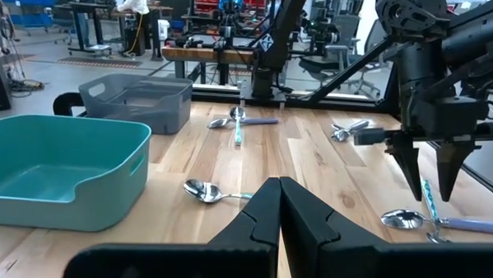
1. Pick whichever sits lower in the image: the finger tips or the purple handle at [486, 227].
The purple handle at [486, 227].
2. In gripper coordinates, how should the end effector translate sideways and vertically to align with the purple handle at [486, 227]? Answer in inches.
Right: 11.1 in, down: 6.3 in.
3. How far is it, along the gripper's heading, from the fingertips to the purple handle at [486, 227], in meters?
0.185 m.
